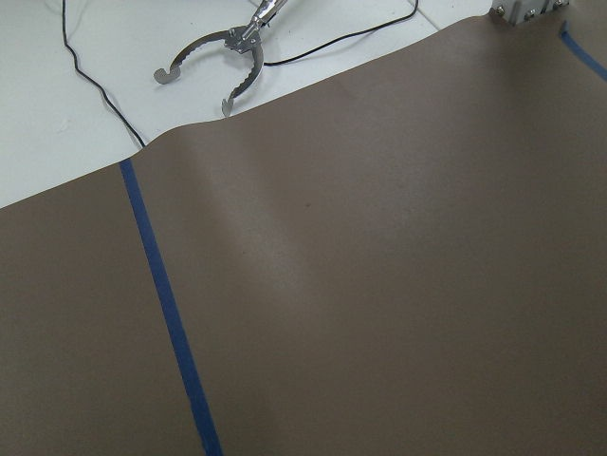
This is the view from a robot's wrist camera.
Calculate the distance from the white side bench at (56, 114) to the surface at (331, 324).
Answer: 48.5 cm
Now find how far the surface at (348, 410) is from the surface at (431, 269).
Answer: 10.7 cm
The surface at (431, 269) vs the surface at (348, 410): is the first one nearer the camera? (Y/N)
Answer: N
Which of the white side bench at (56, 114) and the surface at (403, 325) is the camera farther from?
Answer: the white side bench at (56, 114)
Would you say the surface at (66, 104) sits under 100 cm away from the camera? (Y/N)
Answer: Y
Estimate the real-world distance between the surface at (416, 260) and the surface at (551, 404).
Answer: 11.3 cm
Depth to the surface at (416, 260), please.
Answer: 30.2 cm
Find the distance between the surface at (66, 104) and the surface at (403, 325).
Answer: 52.3 cm
